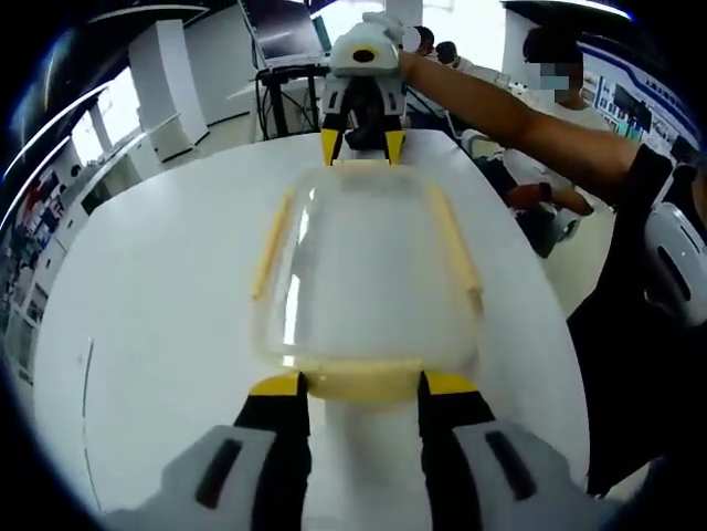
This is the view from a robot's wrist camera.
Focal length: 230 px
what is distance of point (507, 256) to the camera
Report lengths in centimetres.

20.4 cm.

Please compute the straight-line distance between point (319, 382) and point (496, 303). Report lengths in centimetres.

Just about 15.6 cm.

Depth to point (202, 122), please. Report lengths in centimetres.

Looks like 279.4 cm.

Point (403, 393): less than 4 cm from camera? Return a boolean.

False

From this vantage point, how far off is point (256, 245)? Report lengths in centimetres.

Depth: 22.5 cm.

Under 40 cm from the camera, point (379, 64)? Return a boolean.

True

